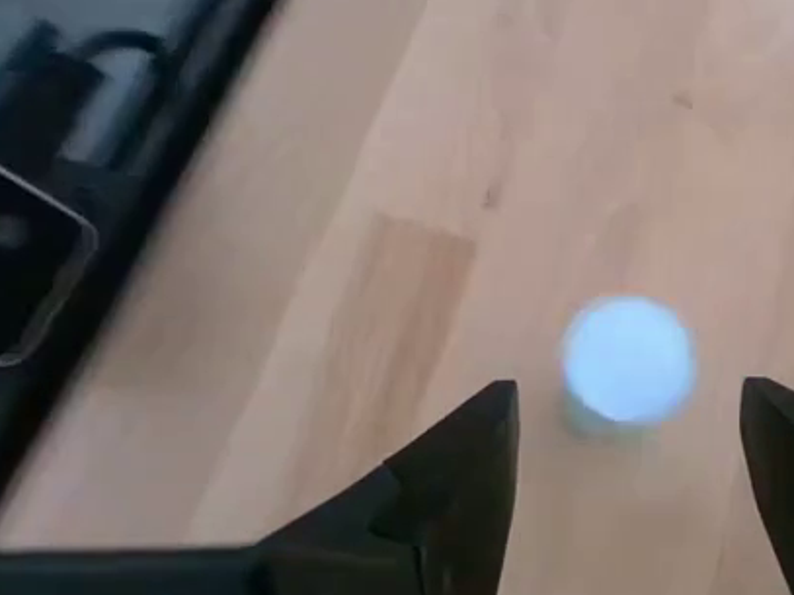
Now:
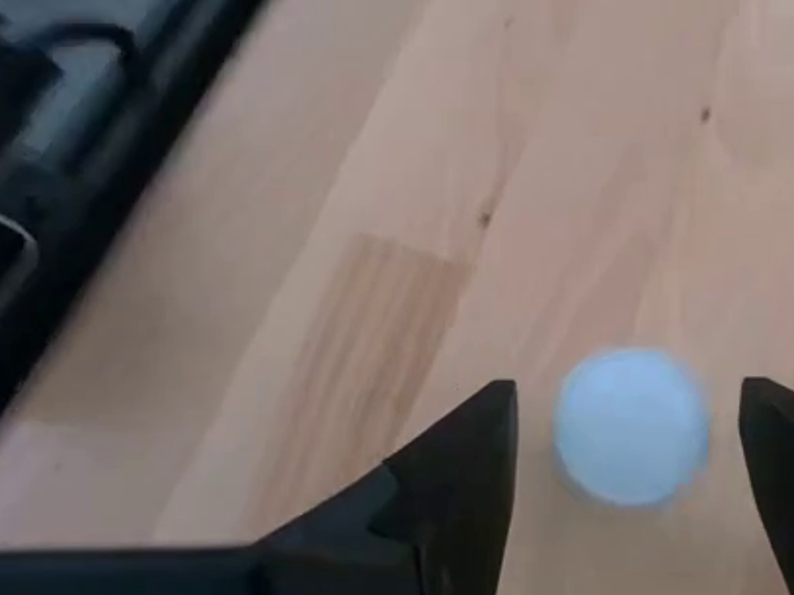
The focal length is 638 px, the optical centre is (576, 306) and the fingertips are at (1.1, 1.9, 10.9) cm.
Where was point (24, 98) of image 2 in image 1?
[74, 102]
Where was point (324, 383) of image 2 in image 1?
[354, 352]
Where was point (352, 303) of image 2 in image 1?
[375, 278]
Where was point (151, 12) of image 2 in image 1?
[175, 18]
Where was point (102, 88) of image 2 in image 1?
[138, 91]
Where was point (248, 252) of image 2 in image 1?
[278, 234]
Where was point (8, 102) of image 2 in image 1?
[60, 106]
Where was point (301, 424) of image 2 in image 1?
[335, 390]
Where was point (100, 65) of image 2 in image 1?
[136, 70]
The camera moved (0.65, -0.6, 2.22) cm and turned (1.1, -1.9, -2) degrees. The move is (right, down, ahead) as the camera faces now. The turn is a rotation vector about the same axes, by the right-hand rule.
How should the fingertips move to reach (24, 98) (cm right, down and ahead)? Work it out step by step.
In image 1: (74, 102)
Lens distortion: small
With the camera's turn undone = (74, 102) rotated by (-1.1, 1.9, 2) degrees = (117, 104)
Disparity in x = 117 − 24 = 93 px
Pixels from centre = 117 − 576 = -459 px
Depth = (focal length × move right − pixels from centre × move ahead) / disparity = (638 × 0.65 − (-459) × 2.22) / 93 = (414.7 − (-1018.98)) / 93 = 1433.68 / 93 = 15.4 cm
Right of the camera ≈ -13.5 cm
Down from the camera ≈ -5.1 cm
From the fingertips = (right, down, depth) − fingertips = (-13.5, -5.1, 15.4) − (1.1, 1.9, 10.9) = (-14.6, -7.0, 4.5) cm
Between the fingers? no
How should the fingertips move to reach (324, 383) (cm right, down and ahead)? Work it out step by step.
In image 1: (354, 352)
Lens distortion: small
With the camera's turn undone = (354, 352) rotated by (-1.1, 1.9, 2) degrees = (375, 356)
Disparity in x = 375 − 324 = 51 px
Pixels from centre = 375 − 576 = -201 px
Depth = (focal length × move right − pixels from centre × move ahead) / disparity = (638 × 0.65 − (-201) × 2.22) / 51 = (414.7 − (-446.22)) / 51 = 860.92 / 51 = 16.9 cm
Right of the camera = (x − centre x) × depth / focal length = (324 − 576) × 16.9 / 638 = -6.7 cm
Down from the camera = (y − centre y) × depth / focal length = (383 − 306) × 16.9 / 638 = 2.0 cm
From the fingertips = (right, down, depth) − fingertips = (-6.7, 2.0, 16.9) − (1.1, 1.9, 10.9) = (-7.8, 0.1, 6.0) cm
Between the fingers? no
